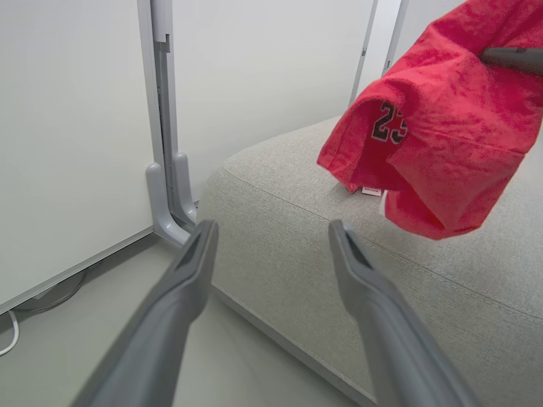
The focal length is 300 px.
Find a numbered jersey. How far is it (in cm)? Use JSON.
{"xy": [435, 133], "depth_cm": 17.6}
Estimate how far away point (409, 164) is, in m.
0.191
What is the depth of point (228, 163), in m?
0.495
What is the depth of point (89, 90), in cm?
49.3
